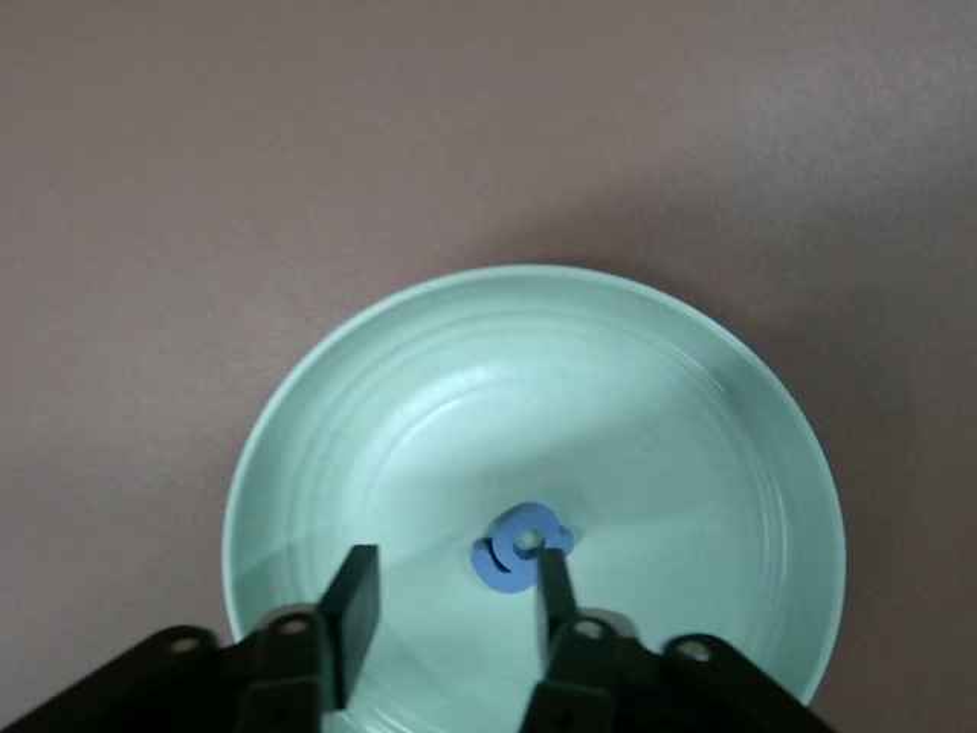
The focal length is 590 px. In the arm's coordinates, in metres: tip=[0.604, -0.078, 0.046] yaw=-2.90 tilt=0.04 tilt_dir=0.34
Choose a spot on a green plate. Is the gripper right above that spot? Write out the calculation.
Green plate: pixel (490, 390)
Where the gripper would land: (469, 534)
Error right in the picture ≈ 0.009 m
Error up in the picture ≈ 0.052 m
Picture right, in the arm's axes = (cos(yaw), sin(yaw)) = (cos(-2.90), sin(-2.90)) = (-0.971, -0.239)
Picture up, in the arm's axes = (-sin(yaw), cos(yaw)) = (0.239, -0.971)
Move = error right × picture right + error up × picture up = 0.009 × (-0.971, -0.239) + 0.052 × (0.239, -0.971) = (0.004, -0.053) m
Goal = tip + move = (0.604, -0.078) + (0.004, -0.053) = (0.608, -0.131) m
Length of the move = √(0.004² + (-0.053)²) = 0.053 m
Lined up (within 0.02 m)? 0.053 ≥ 0.02, so no
